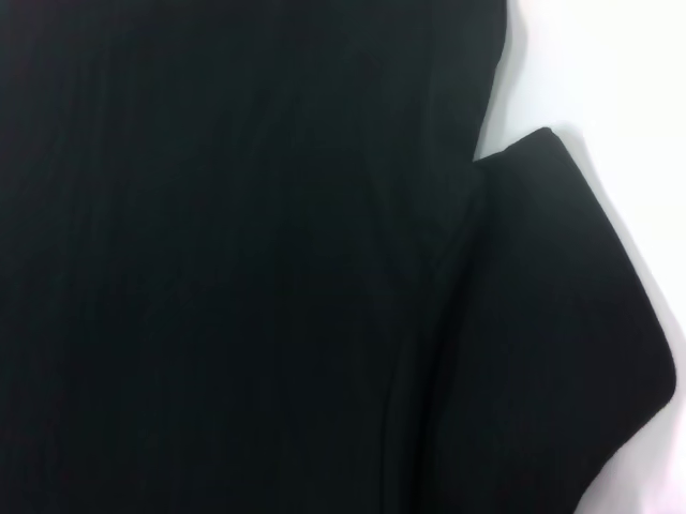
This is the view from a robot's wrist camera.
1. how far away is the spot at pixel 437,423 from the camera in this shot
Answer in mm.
238
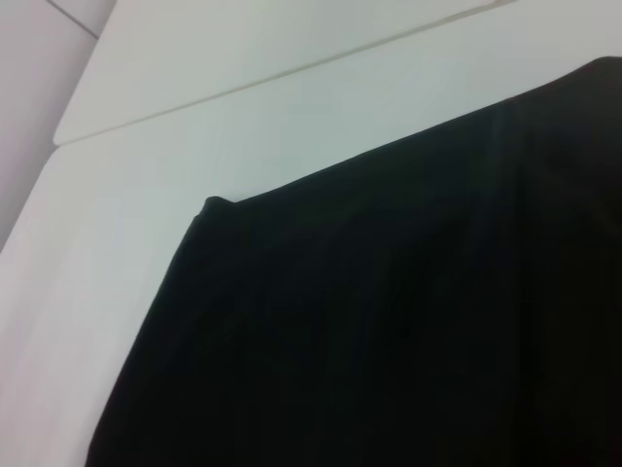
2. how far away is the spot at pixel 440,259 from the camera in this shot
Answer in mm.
279
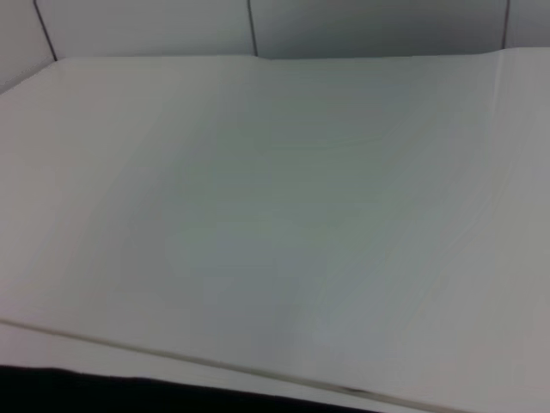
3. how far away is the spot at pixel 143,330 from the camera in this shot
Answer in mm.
396
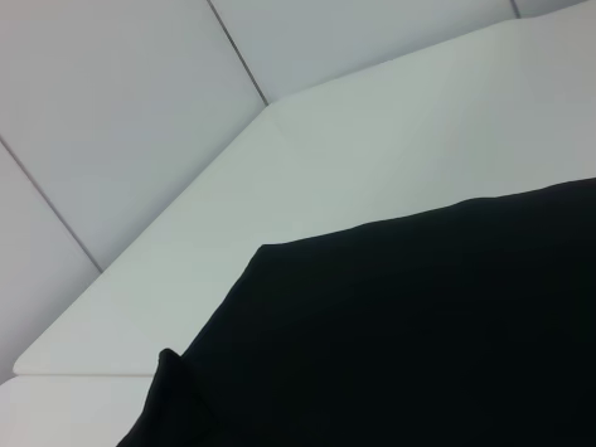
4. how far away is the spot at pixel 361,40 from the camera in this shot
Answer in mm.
1064
